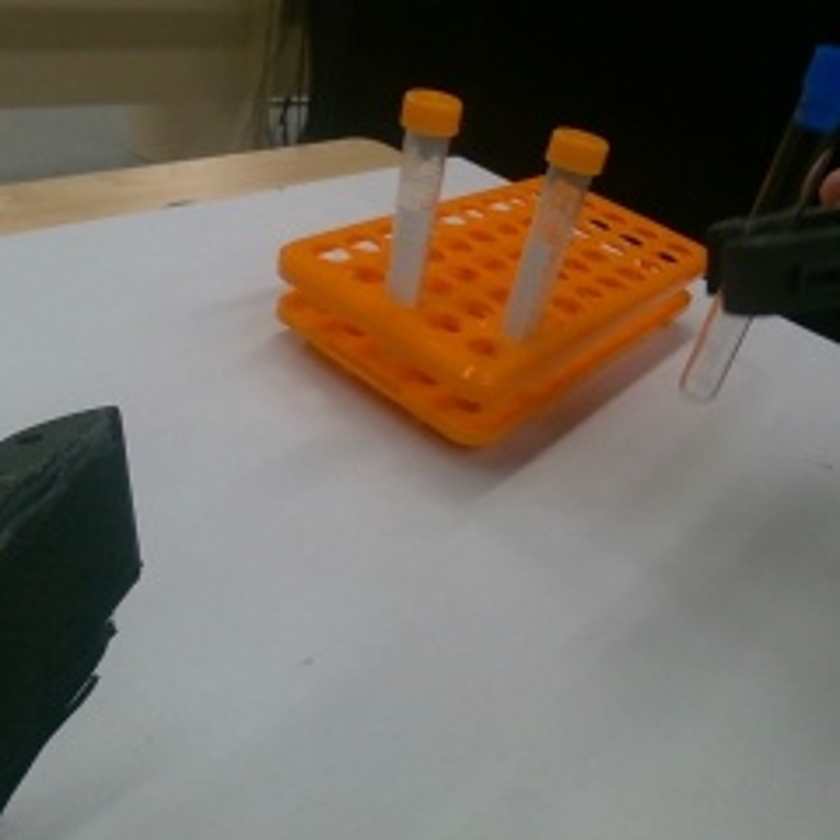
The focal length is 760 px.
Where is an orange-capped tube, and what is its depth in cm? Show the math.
Position in the image: (428, 106)
Edge pixels: (394, 297), (435, 92)
Size in pixels = sqrt((435 - 394)^2 + (297 - 92)^2) = 209 px
Real size ≈ 8.0 cm
Depth = focal length * real size / size in pixels = 760 * 8.0 / 209 = 29.1 cm
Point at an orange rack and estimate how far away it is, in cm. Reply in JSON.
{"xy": [428, 351], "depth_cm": 30.0}
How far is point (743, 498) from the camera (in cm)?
34.6
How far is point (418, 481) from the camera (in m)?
0.308
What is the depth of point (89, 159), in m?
2.096
